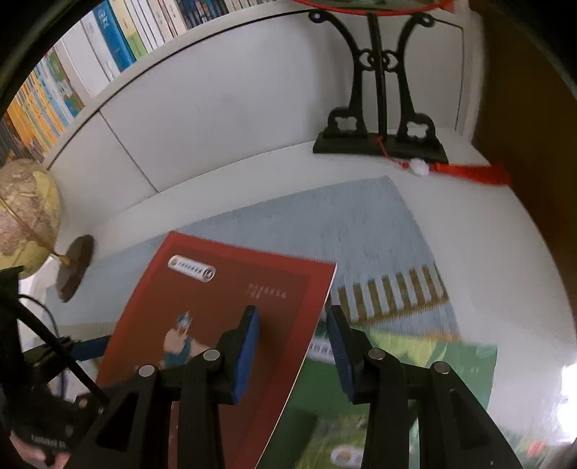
Prompt: what is distance of the blue-grey mat at (325, 224) to the camera
A) 1.9cm B) 18.1cm C) 4.0cm D) 8.5cm
Response: B)

Prompt: the depth at the green book at (459, 364)?
A) 9.4cm B) 6.4cm
Response: A)

Prompt: Report the point-to-point distance between the black fan stand at (375, 144) and the blue-grey mat at (325, 224).
A) 46.2cm B) 23.5cm C) 91.1cm D) 11.9cm
Response: D)

Prompt: How far is the black fan stand at (375, 144) from where the picture was taken?
A) 21.0cm B) 31.3cm
Response: A)

Prompt: The point at (271, 202) — depth?
A) 20.9cm B) 10.2cm
Response: A)

Prompt: Along the viewing direction, how far away is the point at (340, 126)?
A) 10.6cm B) 21.9cm C) 45.0cm
Response: B)

Prompt: closest to cam between the point at (352, 389) and the point at (140, 268)?
A) the point at (140, 268) B) the point at (352, 389)
Response: B)

